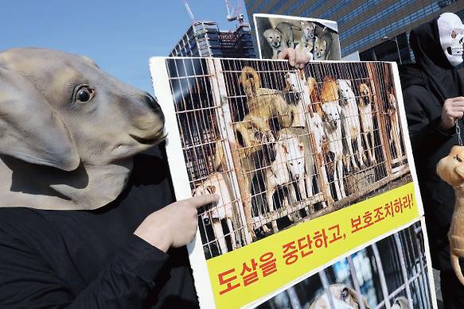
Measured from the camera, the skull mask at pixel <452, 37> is 168.2 cm away.
